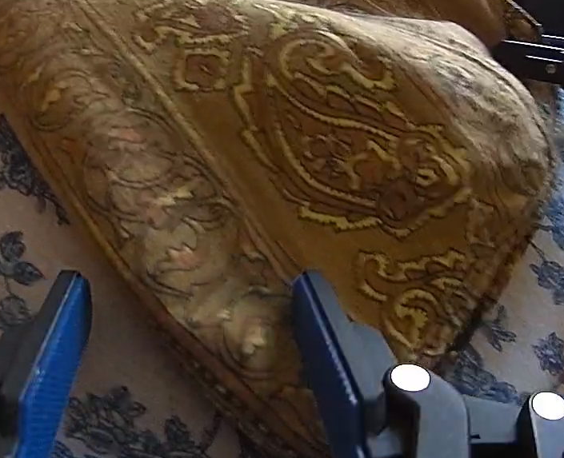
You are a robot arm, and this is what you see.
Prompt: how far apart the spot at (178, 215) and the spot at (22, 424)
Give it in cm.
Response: Straight line: 6.8 centimeters.

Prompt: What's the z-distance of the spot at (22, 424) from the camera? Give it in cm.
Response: About 6.6 centimeters from the camera.

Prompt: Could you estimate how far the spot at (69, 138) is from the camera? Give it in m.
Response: Its depth is about 0.126 meters.

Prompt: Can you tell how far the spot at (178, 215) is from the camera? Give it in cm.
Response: Depth: 12.2 centimeters.

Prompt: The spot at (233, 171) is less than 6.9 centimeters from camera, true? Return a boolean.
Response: false

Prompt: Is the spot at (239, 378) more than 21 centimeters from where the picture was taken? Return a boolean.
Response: false

